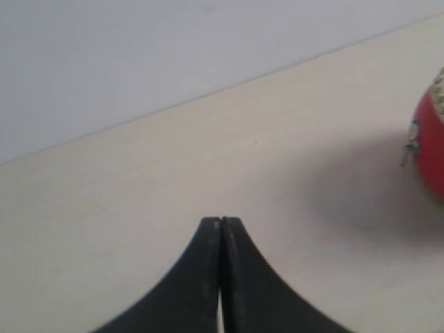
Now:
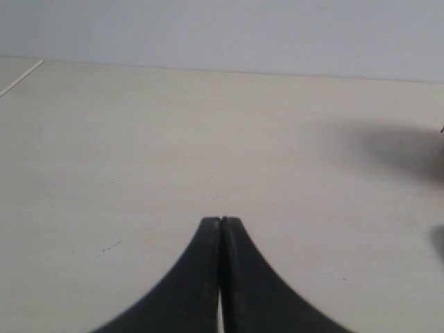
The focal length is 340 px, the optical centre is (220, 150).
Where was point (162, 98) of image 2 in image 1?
[47, 213]
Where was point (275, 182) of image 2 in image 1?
out of view
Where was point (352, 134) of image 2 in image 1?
[286, 190]
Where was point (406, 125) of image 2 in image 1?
[351, 142]
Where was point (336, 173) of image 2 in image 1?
hidden
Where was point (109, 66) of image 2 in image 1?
out of view
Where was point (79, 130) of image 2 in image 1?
out of view
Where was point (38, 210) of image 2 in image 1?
out of view
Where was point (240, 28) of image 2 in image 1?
[109, 76]
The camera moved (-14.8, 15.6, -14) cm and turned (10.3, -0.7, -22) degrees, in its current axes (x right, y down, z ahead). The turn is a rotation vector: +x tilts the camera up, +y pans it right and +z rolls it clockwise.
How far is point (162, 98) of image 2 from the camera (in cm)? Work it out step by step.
In image 1: (47, 213)
Lens distortion: small
Without the rotation = (47, 213) rotated by (-10.3, 0.7, 22) degrees = (24, 205)
Shift in x = 24 - 162 = -138 px
Pixels from centre = 24 - 220 = -196 px
Depth = (focal length * move right - pixels from centre * move ahead) / shift = (340 * (-14.8) - (-196) * (-14)) / (-138) = (-5032 - 2744) / (-138) = -7776 / (-138) = 56.3 cm
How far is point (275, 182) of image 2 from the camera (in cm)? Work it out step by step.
In image 1: out of view, so can't triangulate
Depth by eye ≈ 40.5 cm
